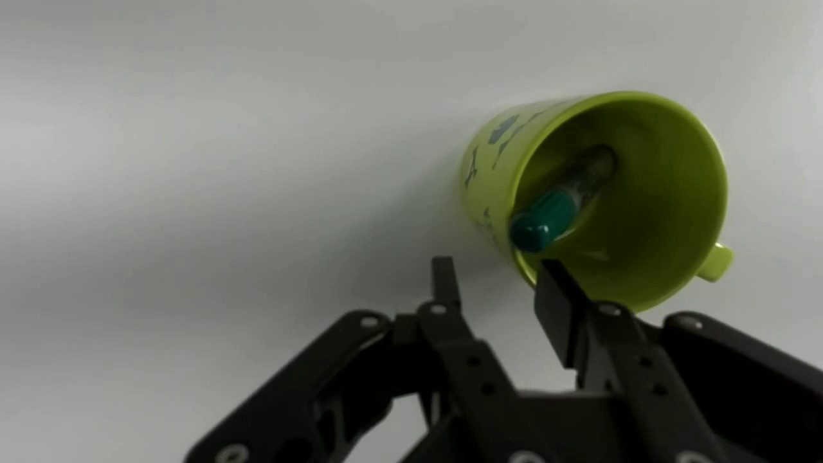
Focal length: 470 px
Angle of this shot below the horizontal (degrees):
76 deg
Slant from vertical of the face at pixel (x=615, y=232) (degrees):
3 deg
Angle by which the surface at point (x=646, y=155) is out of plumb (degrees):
1 deg
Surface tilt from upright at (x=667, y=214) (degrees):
1 deg
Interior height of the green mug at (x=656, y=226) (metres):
0.09 m
